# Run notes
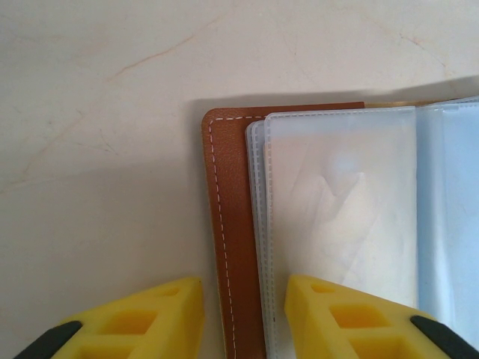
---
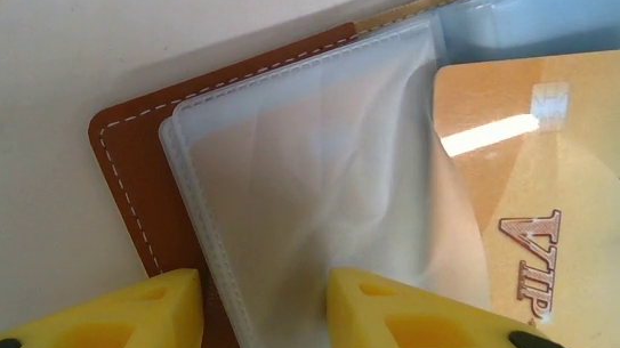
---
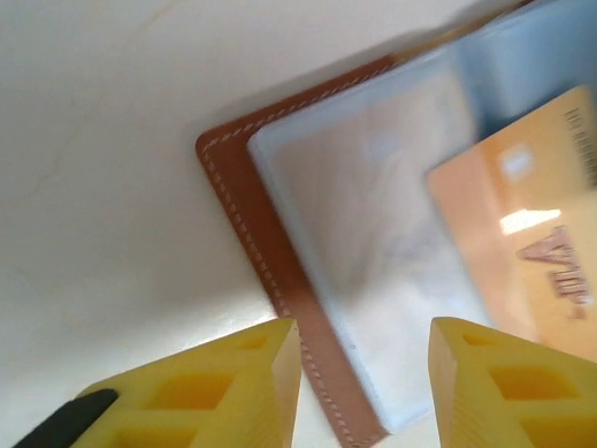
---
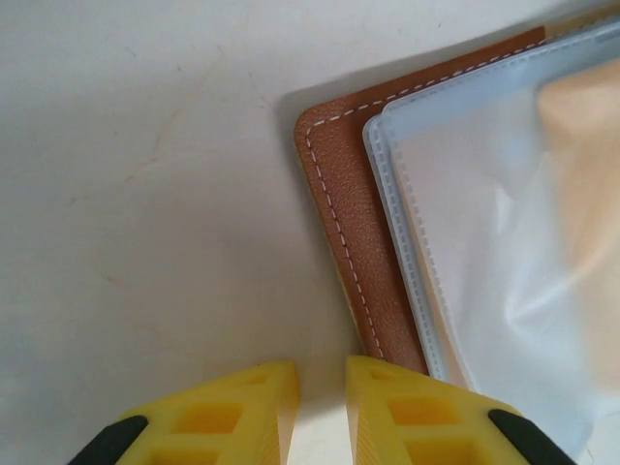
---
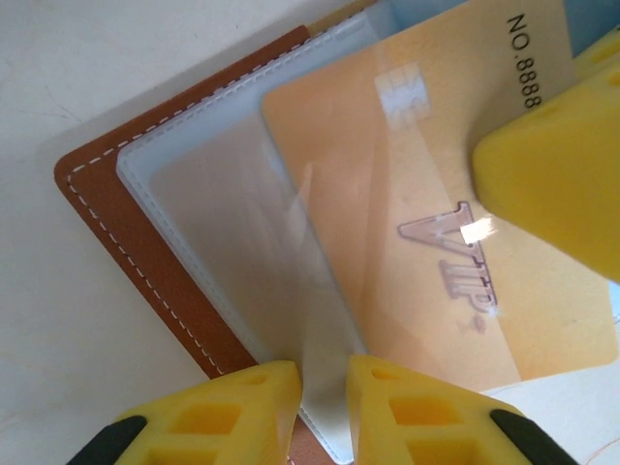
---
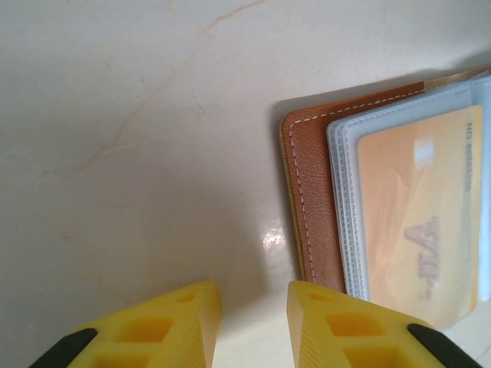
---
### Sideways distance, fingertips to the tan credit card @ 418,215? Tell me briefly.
For the tan credit card @ 418,215: 2.3 inches right.

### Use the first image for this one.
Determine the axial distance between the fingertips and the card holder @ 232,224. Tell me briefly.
Approximately 0.3 inches.

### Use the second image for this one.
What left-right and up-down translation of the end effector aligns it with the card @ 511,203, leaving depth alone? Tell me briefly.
2.2 inches right and 0.5 inches up.

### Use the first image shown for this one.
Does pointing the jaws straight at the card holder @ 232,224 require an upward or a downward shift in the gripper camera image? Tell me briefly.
The gripper should go up.

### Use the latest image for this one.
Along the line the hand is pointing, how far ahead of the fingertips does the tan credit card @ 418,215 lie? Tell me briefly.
It's 0.9 inches.

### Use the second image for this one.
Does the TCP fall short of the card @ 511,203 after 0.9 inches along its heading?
no

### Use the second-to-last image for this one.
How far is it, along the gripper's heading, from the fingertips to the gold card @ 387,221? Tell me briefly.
About 0.3 inches, forward only.

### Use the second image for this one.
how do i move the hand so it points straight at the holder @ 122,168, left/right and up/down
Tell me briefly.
Go 1.1 inches left and 1.0 inches up.

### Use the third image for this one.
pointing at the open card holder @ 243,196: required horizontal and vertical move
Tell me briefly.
The offset is 1.3 inches left and 0.5 inches up.

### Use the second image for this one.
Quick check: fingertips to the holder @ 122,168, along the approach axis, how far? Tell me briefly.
Around 0.2 inches to go.

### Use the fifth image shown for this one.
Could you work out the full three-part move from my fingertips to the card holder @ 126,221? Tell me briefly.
Shift 1.6 inches left, 1.5 inches up and 0.2 inches forward.

